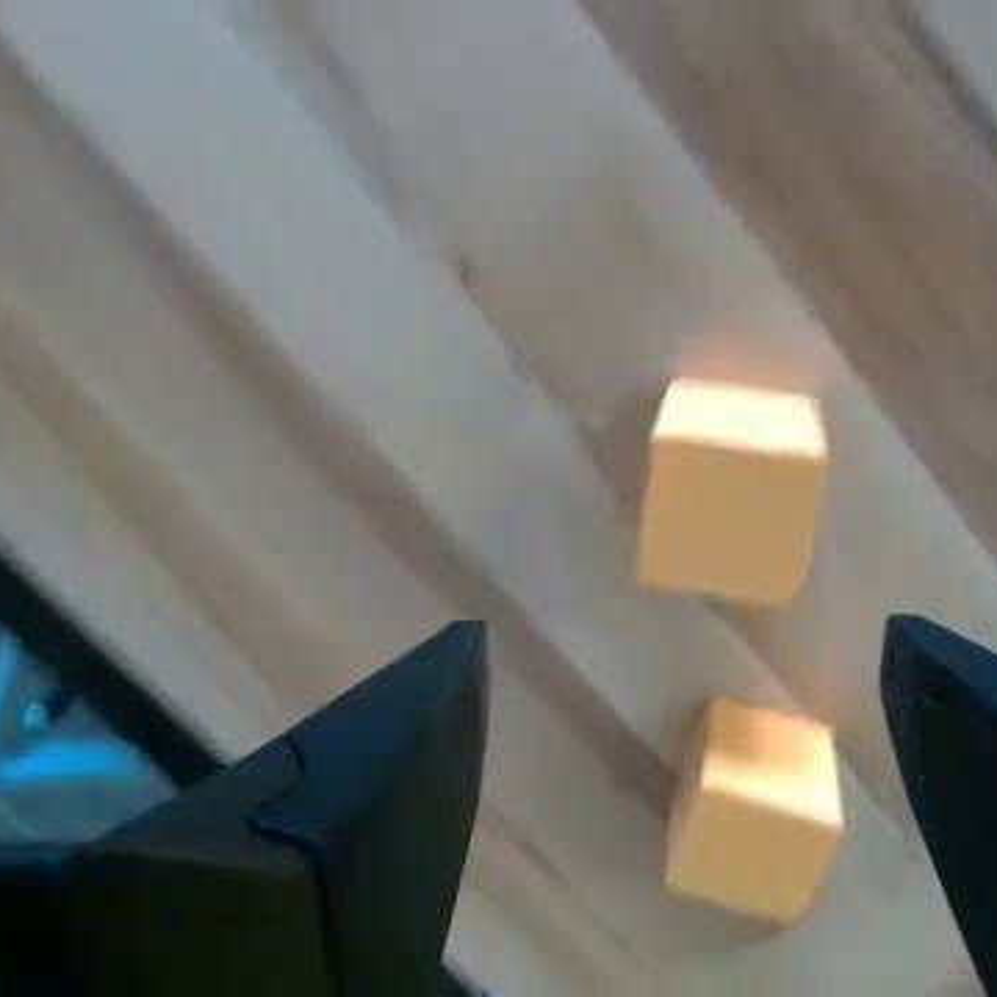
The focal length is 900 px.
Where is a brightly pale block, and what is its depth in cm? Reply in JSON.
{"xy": [754, 834], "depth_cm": 17.8}
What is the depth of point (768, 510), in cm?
15.1
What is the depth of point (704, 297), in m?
0.169
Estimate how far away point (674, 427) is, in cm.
15.1
